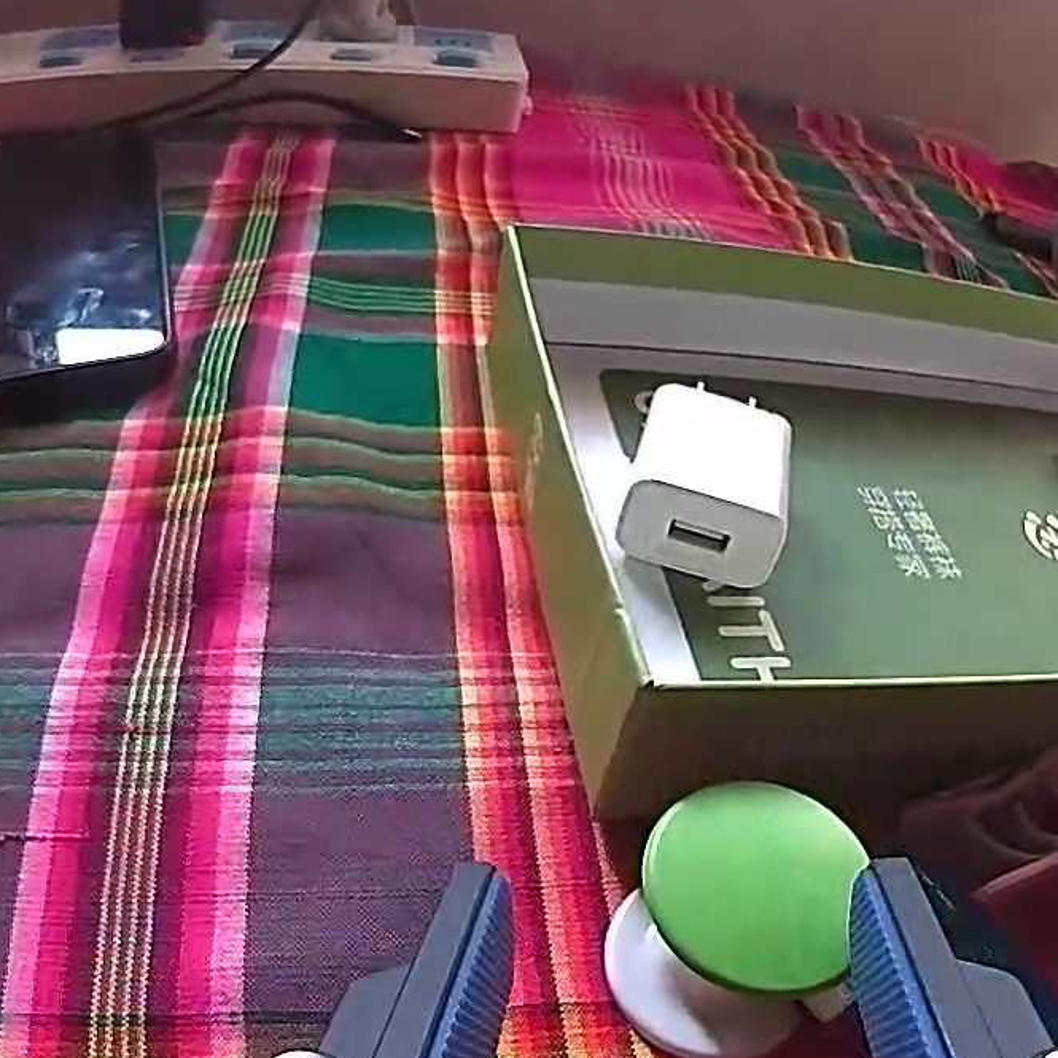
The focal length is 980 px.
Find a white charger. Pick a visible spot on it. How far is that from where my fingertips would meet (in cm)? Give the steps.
Where the fingertips would meet: at (673, 890), depth ≈ 13.1 cm
White charger: at (707, 505), depth ≈ 19.2 cm
Ahead = object depth − fingertip depth = 19.2 − 13.1 = 6.1 cm
Right of the fingertips ≈ 0.7 cm
Down from the fingertips ≈ -6.0 cm
Straight-line distance = √(ahead² + right² + down²) = √(6.1² + 0.7² + (-6.0)²) = 8.6 cm
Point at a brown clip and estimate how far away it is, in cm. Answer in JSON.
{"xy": [1028, 826], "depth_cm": 17.0}
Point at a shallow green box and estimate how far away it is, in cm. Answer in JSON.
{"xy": [627, 739], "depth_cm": 14.4}
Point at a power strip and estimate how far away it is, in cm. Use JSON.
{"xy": [349, 88], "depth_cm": 32.4}
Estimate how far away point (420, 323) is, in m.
0.248
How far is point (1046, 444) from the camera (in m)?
0.287
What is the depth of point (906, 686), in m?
0.149
